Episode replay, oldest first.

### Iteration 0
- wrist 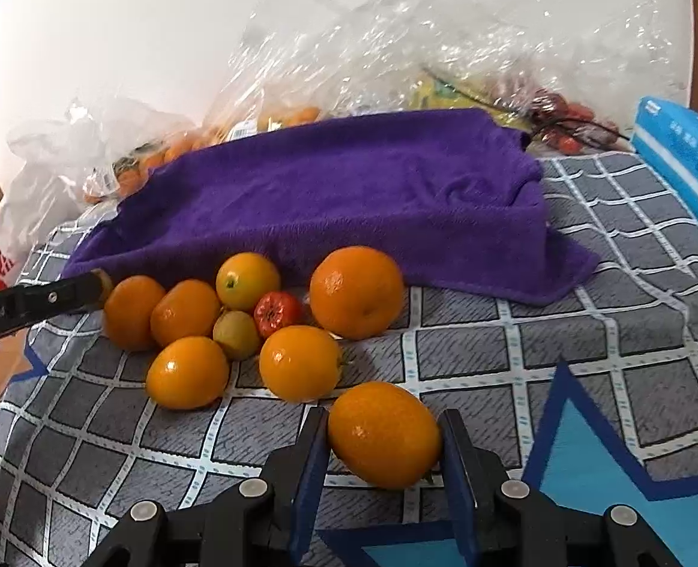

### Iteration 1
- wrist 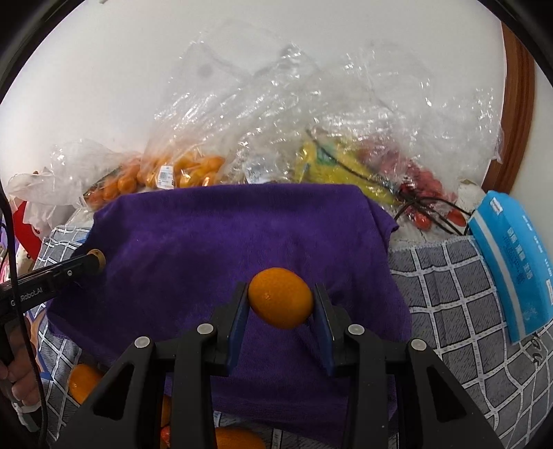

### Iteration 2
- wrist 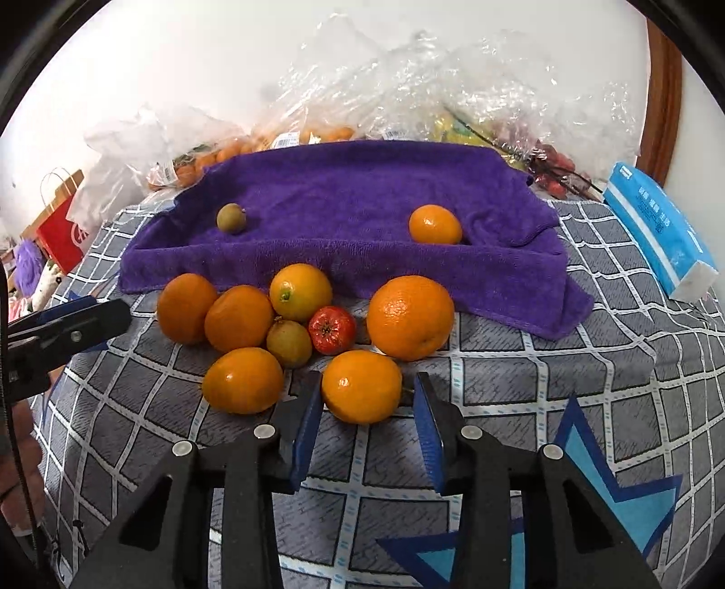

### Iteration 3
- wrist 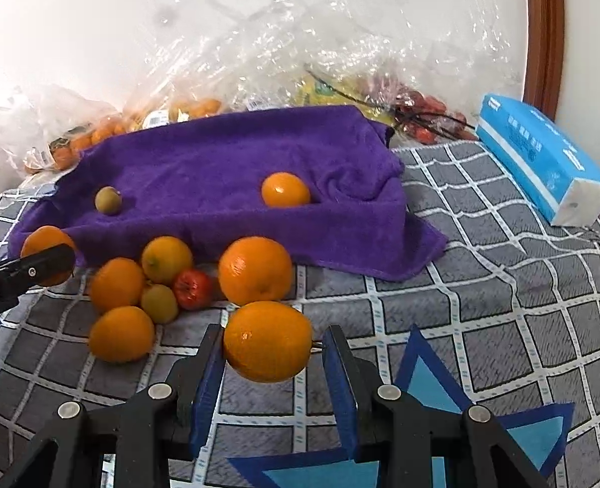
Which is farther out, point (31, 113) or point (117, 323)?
point (31, 113)
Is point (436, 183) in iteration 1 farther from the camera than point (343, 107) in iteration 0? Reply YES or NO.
NO
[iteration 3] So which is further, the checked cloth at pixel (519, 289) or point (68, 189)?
point (68, 189)
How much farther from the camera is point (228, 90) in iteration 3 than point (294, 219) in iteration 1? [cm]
17.2
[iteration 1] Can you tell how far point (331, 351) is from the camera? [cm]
6.8
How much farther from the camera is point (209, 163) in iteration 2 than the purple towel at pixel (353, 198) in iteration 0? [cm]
8.7
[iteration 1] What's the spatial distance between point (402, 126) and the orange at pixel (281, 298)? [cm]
20.3
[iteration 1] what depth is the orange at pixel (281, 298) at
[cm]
9.9
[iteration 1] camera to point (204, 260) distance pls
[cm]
19.8
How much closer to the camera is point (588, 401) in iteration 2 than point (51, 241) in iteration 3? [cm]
5.4
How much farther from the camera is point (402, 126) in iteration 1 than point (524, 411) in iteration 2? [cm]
6.3
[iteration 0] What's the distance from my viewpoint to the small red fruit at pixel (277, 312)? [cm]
16.9
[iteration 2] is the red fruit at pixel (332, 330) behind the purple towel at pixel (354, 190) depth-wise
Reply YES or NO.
NO
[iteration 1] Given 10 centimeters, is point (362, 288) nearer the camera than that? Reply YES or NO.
NO
